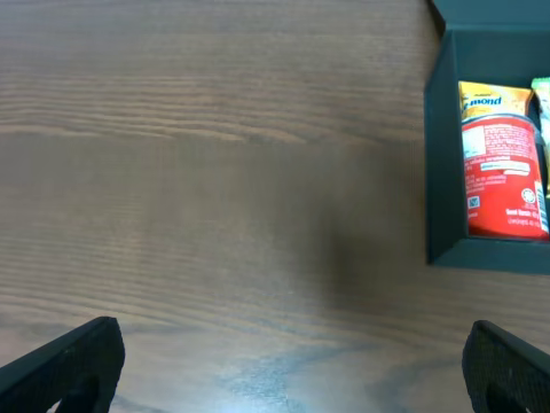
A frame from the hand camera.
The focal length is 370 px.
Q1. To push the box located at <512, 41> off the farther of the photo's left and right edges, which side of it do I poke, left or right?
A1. Right

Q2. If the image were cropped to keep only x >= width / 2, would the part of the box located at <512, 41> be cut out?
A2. No

